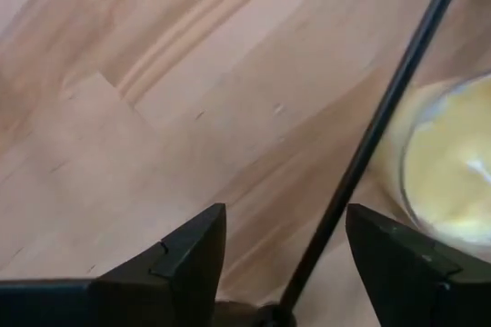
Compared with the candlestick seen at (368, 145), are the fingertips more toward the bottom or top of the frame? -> bottom
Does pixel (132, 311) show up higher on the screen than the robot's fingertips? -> no
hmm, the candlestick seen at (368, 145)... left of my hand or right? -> right
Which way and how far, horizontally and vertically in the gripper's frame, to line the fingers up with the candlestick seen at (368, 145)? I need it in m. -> right 0.032 and up 0.021
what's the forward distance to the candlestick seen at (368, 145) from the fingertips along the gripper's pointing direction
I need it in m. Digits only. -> 0.020
